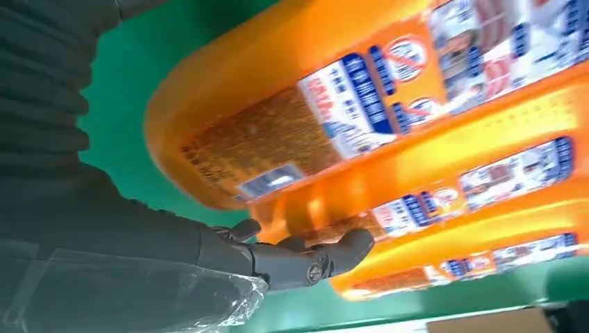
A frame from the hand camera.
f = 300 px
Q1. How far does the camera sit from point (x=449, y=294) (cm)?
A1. 46.7 cm.

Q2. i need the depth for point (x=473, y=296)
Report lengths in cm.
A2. 47.8 cm.

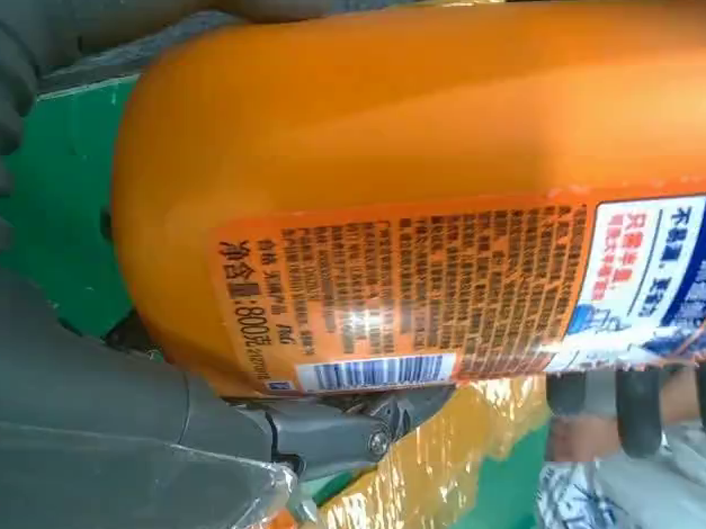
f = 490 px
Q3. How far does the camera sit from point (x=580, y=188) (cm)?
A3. 8.1 cm.

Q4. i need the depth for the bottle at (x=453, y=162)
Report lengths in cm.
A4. 8.0 cm.

